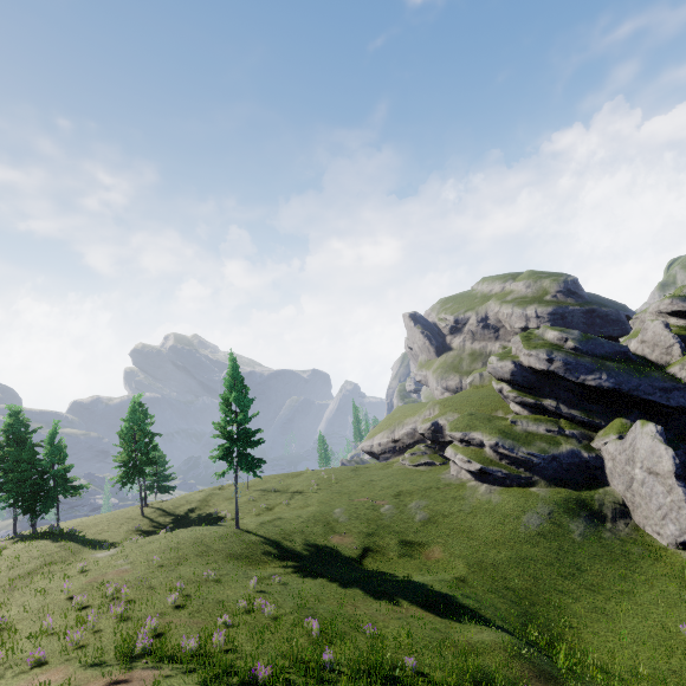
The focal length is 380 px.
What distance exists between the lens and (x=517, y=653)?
1818 cm

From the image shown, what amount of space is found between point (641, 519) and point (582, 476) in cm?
584

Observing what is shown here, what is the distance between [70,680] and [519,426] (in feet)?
130

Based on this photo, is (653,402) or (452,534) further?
(653,402)

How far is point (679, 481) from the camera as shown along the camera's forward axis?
28.3 meters

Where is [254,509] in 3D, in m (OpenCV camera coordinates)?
(-9.19, 17.43, 40.07)

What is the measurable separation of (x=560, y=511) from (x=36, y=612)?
3688 cm

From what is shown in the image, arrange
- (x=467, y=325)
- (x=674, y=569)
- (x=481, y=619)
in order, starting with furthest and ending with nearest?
(x=467, y=325) → (x=674, y=569) → (x=481, y=619)

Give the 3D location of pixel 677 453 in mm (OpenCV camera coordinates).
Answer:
(29661, 9834, 33781)

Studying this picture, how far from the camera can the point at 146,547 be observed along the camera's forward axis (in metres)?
29.2

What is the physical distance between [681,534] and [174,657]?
108 feet

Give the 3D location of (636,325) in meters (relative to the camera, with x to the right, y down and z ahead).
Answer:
(37.15, -2.12, 47.71)

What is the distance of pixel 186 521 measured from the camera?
134ft

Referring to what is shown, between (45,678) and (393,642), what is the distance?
14051 mm

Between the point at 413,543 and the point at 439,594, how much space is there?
7838 millimetres

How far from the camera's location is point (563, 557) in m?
28.2

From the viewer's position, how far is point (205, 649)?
1510 cm

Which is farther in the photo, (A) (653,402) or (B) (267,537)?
(A) (653,402)

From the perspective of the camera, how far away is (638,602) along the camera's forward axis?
77.9 feet

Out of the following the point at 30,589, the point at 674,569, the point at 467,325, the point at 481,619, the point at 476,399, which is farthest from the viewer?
the point at 467,325

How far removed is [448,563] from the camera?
28696 millimetres

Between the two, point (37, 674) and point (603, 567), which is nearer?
point (37, 674)

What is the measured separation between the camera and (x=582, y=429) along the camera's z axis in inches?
1518
